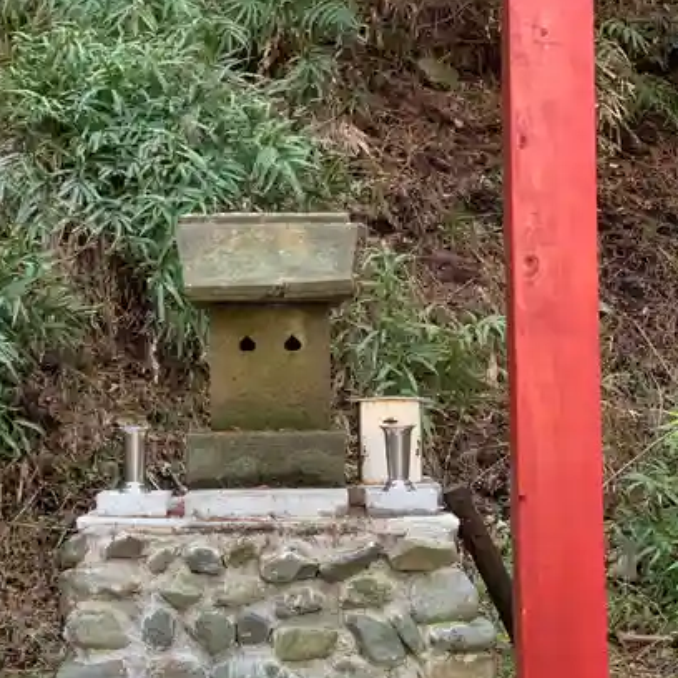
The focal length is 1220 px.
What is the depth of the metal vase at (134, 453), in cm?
408.2
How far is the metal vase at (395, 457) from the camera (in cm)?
400.4
